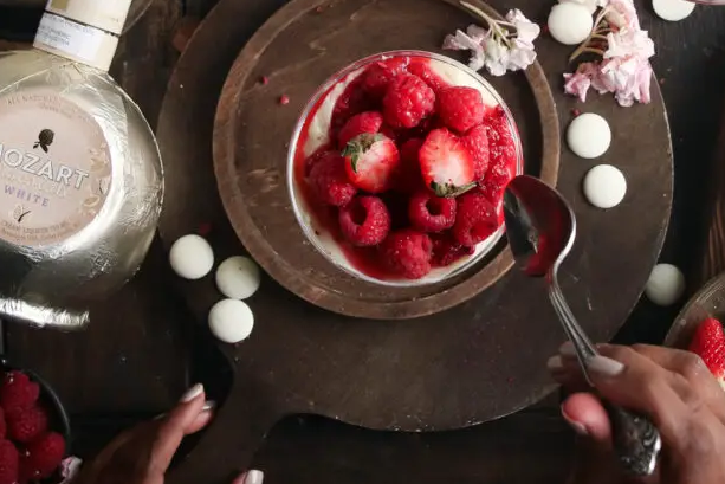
does the round wooden serving board at pixel column 427, row 347 exceed 1000 millimetres in distance from the camera
(Y/N)
N.

Find the distance between the glass cup of raspberry at pixel column 396, row 165 and the camera. Reply in plain English.
The depth is 667 millimetres.

Let me know the depth of pixel column 221, row 249. Reply in plain English.
716 millimetres.

What's the depth to the glass dessert cup at pixel column 318, row 140? Reply in plain English.
Roughly 681 millimetres from the viewpoint.

